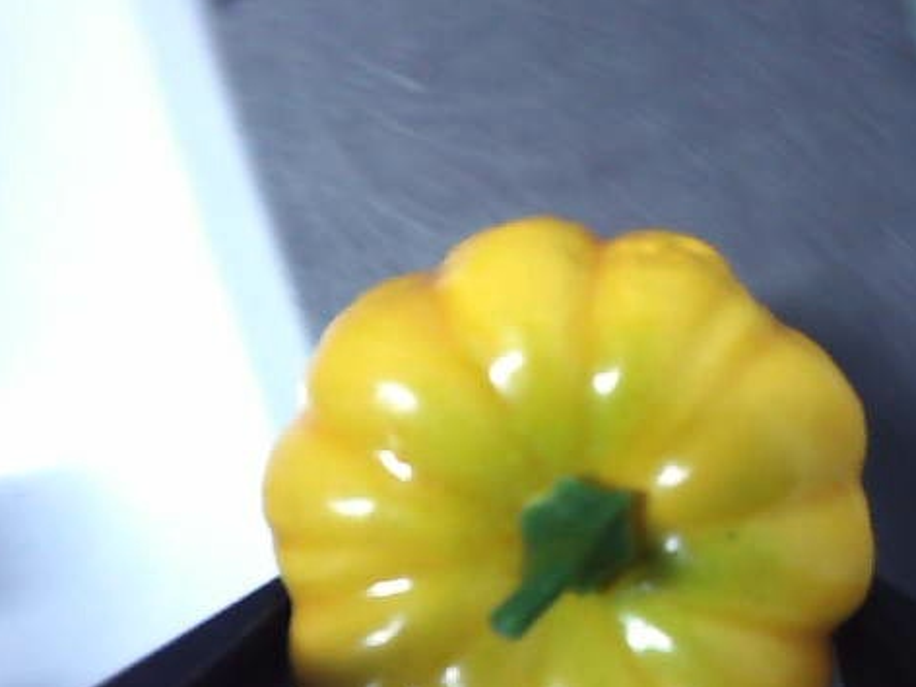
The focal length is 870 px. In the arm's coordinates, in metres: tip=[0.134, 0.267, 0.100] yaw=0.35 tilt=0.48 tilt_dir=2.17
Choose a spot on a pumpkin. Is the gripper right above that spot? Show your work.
Pumpkin: at (575, 524)
Where the gripper would land: (575, 595)
Error right in the picture ≈ 0.003 m
Error up in the picture ≈ 0.012 m
Picture right, in the arm's axes = (cos(yaw), sin(yaw)) = (cos(0.35), sin(0.35)) = (0.939, 0.343)
Picture up, in the arm's axes = (-sin(yaw), cos(yaw)) = (-0.343, 0.939)
Move = error right × picture right + error up × picture up = 0.003 × (0.939, 0.343) + 0.012 × (-0.343, 0.939) = (-0.001, 0.012) m
Target = tip + move = (0.134, 0.267) + (-0.001, 0.012) = (0.133, 0.279) m
Length of the move = √((-0.001)² + 0.012²) = 0.012 m
Lined up (within 0.02 m)? 0.012 < 0.02, so yes
